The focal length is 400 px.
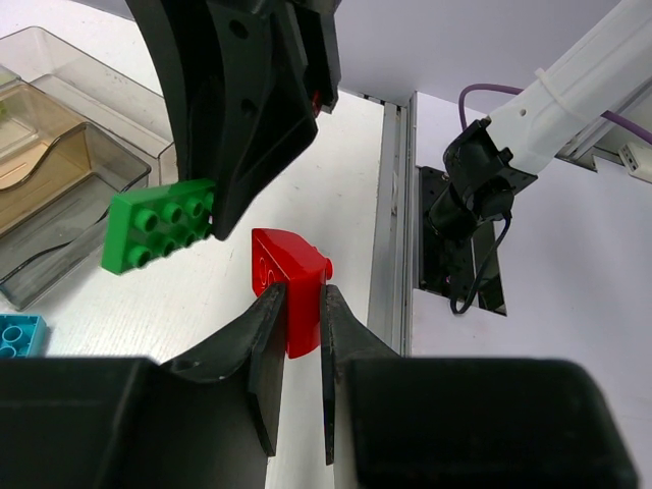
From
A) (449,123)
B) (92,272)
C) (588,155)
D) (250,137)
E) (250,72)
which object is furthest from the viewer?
(588,155)

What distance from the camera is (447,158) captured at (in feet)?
1.465

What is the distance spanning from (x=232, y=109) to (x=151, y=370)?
145mm

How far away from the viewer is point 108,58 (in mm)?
532

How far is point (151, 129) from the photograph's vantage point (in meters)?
0.484

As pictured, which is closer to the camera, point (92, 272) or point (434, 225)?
point (92, 272)

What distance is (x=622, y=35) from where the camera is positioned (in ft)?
1.009

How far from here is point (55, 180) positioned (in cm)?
38.8

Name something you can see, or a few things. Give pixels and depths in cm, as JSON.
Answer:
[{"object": "curved red brick", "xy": [290, 267], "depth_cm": 14.4}]

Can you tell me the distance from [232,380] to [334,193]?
0.462 meters

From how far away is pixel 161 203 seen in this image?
6.46 inches

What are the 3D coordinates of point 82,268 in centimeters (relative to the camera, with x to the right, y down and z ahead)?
(-22.2, 1.9, 37.2)

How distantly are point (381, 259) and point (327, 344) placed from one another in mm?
395

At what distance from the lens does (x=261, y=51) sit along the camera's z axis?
0.452ft

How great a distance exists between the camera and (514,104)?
0.385 m

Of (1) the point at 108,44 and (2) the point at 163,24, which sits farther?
(1) the point at 108,44

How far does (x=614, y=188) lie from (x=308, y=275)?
77.8 cm

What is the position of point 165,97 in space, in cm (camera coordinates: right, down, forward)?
(-6.8, -6.7, 17.6)
